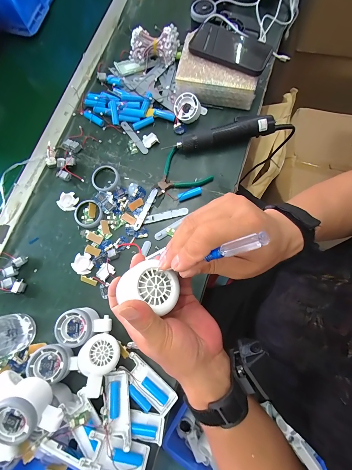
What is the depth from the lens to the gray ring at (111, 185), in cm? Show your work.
Edge pixels: (91, 178), (119, 178)
Real span across the view ≈ 6.1 cm
Span in pixels = 119 - 91 = 28 px
Focal length ≈ 220 px
Depth = focal length * real span / span in pixels = 220 * 6.1 / 28 = 47.9 cm
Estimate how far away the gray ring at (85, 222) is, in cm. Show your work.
Edge pixels: (89, 199), (89, 229)
Real span across the view ≈ 6.2 cm
Span in pixels = 229 - 199 = 30 px
Depth = focal length * real span / span in pixels = 220 * 6.2 / 30 = 45.5 cm
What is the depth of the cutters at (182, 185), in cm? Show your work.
Edge pixels: (171, 149), (212, 181)
Real span across the view ≈ 10.9 cm
Span in pixels = sqrt((212 - 171)^2 + (181 - 149)^2) = 52 px
Depth = focal length * real span / span in pixels = 220 * 10.9 / 52 = 46.1 cm
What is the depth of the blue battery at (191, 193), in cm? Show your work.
Edge pixels: (177, 198), (201, 190)
Real span across the view ≈ 5.2 cm
Span in pixels = sqrt((201 - 177)^2 + (198 - 190)^2) = 25 px
Depth = focal length * real span / span in pixels = 220 * 5.2 / 25 = 45.8 cm
